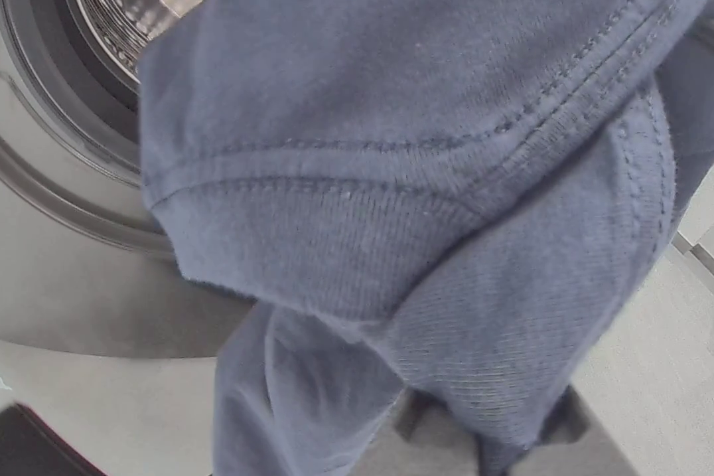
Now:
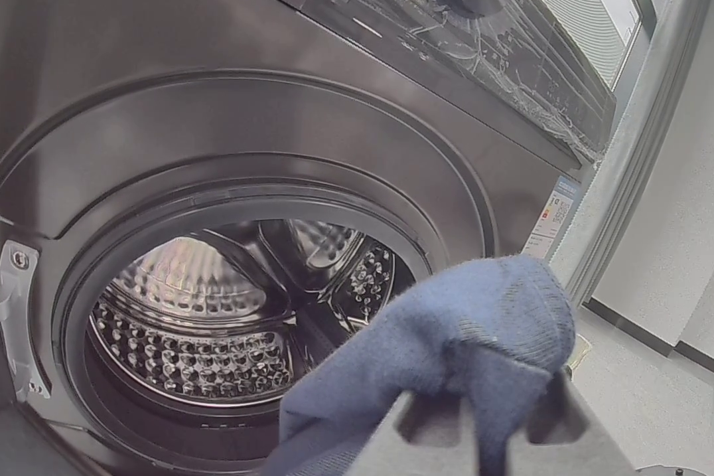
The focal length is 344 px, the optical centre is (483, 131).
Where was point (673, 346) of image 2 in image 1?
[690, 246]
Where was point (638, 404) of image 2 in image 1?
[651, 287]
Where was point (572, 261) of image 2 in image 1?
hidden
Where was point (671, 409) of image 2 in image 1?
[680, 302]
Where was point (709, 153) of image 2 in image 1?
out of view
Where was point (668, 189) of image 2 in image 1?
out of view
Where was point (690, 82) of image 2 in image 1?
out of view
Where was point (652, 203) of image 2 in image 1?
hidden
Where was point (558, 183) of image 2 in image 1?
out of view
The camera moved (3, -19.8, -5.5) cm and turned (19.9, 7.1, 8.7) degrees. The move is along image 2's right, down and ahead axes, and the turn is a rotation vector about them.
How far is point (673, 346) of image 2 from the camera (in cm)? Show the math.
Match in image 1: (690, 246)
Lens distortion: too large to triangulate
Depth by eye ≈ 189.2 cm
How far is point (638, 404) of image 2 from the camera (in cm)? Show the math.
Match in image 1: (651, 287)
Lens distortion: too large to triangulate
Depth by eye ≈ 119.0 cm
